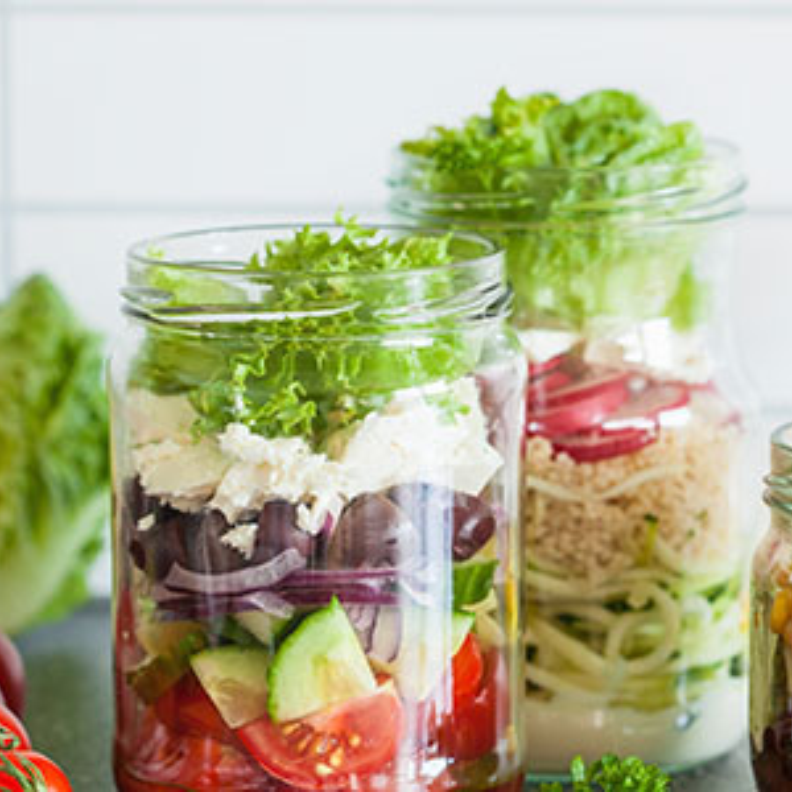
Q1. How far is the glass jar seen at <624, 450> from me, looking through this camera?
A1. 706 mm

Q2. Need depth of the sliced red onion seen at <236, 576> from the camera.
A2. 637 mm

Q3. What's the as-the-crow-flies distance from the glass jar seen at <624, 450> to the green leafy vegetable seen at <310, 333>?
A3. 104 mm

Q4. The surface at <458, 11> or the surface at <442, 170>: which one is farther away from the camera?
A4. the surface at <458, 11>

